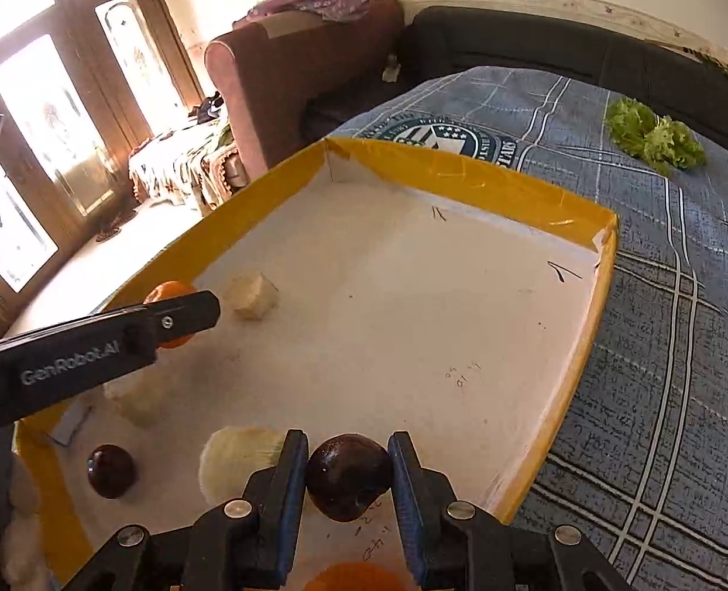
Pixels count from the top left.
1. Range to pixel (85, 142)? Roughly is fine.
1.96 m
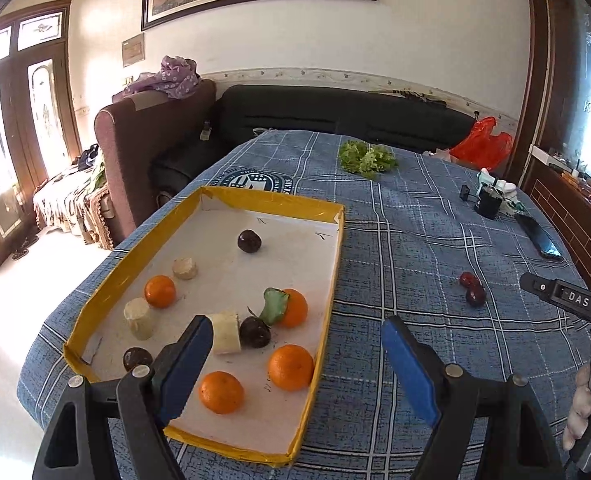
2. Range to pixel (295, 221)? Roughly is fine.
0.37 m
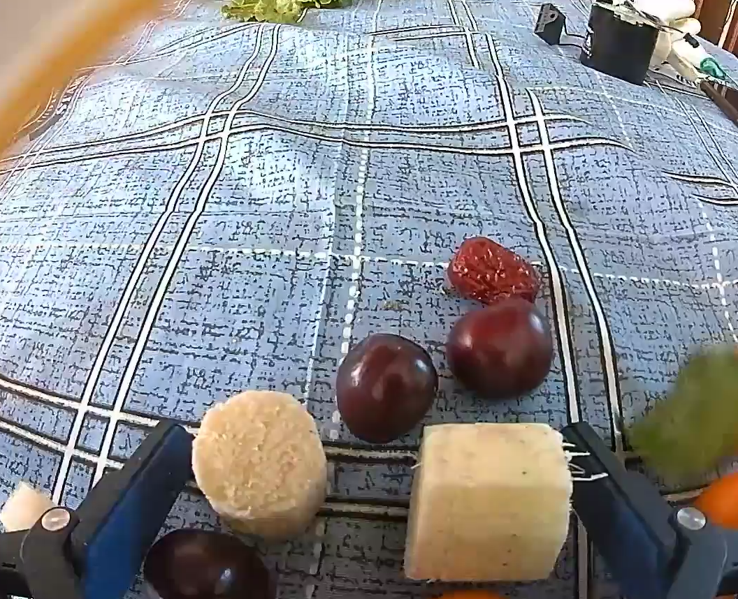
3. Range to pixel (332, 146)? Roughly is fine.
0.18 m
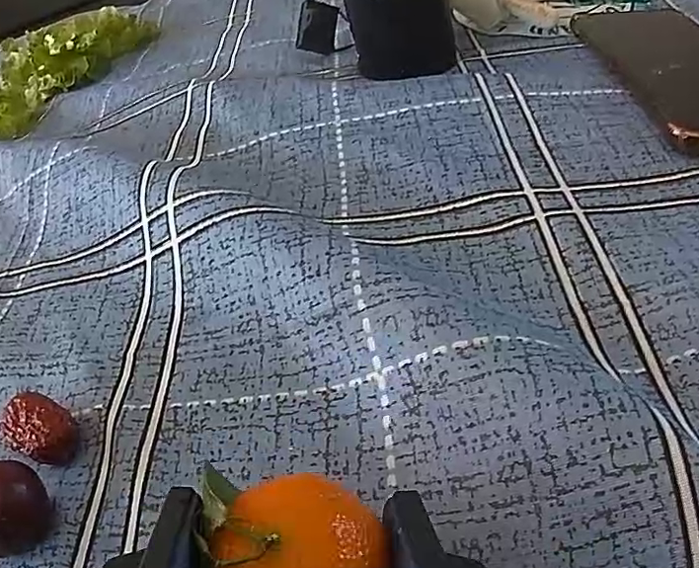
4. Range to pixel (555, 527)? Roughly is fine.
0.12 m
